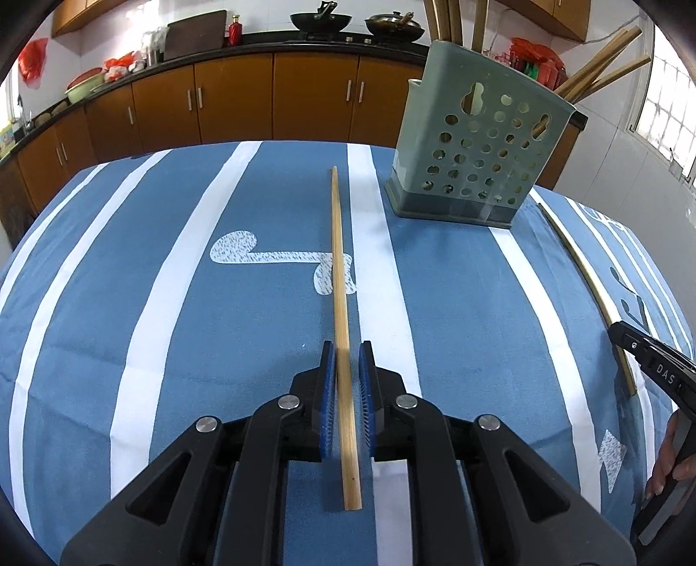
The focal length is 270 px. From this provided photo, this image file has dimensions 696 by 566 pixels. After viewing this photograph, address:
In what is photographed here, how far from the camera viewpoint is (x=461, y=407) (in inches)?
4.63

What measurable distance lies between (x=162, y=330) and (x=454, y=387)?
16.2cm

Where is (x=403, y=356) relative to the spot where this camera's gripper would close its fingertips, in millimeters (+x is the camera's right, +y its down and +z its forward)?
(29, 3, 3)

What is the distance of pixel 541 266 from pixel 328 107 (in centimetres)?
120.2

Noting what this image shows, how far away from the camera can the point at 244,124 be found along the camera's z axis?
1058mm

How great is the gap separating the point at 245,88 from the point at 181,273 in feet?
3.979

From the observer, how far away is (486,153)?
16.7 cm

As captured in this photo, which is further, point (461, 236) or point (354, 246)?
point (461, 236)

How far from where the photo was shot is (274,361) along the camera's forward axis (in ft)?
0.407

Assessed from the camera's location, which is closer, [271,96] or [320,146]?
[320,146]

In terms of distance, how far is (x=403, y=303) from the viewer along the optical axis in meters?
0.156

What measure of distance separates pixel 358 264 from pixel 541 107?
0.187 m

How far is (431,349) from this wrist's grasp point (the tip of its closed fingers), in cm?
4.7

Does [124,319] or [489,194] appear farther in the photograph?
[489,194]

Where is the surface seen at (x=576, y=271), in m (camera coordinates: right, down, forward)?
(0.243, -0.013, 0.208)

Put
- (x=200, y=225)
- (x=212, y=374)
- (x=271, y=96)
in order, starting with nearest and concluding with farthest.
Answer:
(x=212, y=374) < (x=200, y=225) < (x=271, y=96)

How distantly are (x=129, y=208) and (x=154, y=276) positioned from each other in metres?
0.112

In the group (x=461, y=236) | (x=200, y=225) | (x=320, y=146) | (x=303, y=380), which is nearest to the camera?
(x=303, y=380)

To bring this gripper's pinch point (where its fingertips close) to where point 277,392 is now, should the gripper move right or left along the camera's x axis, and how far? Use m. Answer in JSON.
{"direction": "left", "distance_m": 0.032}

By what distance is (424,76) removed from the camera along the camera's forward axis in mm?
134

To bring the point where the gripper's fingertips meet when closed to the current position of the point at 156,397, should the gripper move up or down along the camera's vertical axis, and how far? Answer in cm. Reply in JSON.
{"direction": "down", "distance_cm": 2.2}

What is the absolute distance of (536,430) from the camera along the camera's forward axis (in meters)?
0.107

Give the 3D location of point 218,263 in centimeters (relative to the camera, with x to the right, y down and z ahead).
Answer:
(-8.3, -1.3, 15.9)

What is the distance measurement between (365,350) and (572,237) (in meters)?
0.329

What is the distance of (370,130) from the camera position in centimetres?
117.4

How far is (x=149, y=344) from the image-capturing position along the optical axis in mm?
116

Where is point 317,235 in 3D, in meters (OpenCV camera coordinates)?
(-0.021, -0.033, 0.186)
